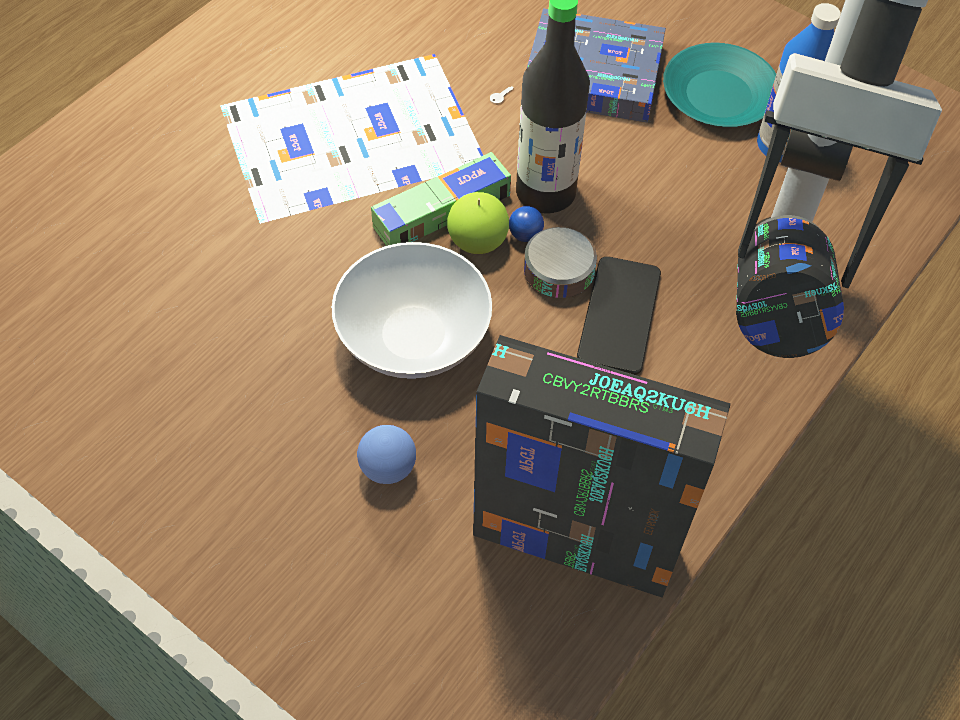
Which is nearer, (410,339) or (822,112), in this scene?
(822,112)

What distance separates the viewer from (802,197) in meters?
1.315

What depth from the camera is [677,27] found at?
165.8 centimetres

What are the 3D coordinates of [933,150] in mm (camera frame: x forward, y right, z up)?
(1541, 587, 271)

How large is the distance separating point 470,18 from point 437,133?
22.2cm

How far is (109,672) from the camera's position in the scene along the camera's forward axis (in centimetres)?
123.1

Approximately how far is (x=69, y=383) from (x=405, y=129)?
53.2 centimetres

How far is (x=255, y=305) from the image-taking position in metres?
1.394

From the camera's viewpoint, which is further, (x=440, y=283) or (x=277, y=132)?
(x=277, y=132)

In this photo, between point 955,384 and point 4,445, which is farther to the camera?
point 955,384

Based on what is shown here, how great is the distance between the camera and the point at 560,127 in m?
1.348

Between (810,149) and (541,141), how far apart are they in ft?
0.992

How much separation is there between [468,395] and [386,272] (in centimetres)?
17.9

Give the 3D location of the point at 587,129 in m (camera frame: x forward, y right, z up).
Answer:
(1.552, 0.140, 0.300)

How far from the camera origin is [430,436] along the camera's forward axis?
4.275 ft

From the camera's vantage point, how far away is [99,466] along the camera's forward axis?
4.191ft

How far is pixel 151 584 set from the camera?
3.958ft
